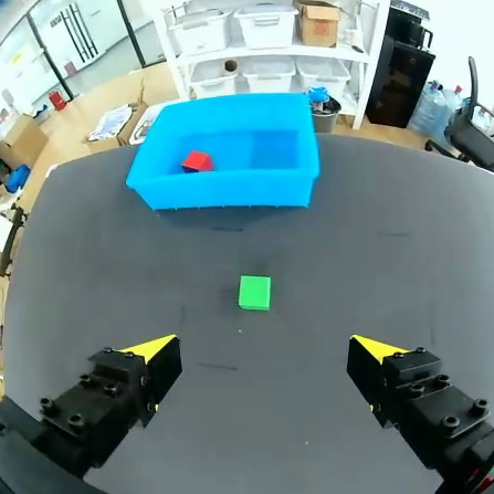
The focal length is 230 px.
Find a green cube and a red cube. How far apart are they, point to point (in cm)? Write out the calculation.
Green cube: at (255, 292), depth ≈ 22.3 cm
Red cube: at (196, 163), depth ≈ 27.9 cm
Offset across the image ≈ 18.0 cm
Depth offset = 27.9 − 22.3 = 5.6 cm
Total distance = √(offset across the image² + depth offset²) = √(18.0² + 5.6²) = 18.9 cm
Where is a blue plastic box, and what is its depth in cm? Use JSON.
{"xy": [233, 191], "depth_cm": 25.7}
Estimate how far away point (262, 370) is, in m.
0.222
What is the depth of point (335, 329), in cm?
23.5
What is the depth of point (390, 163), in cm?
31.5
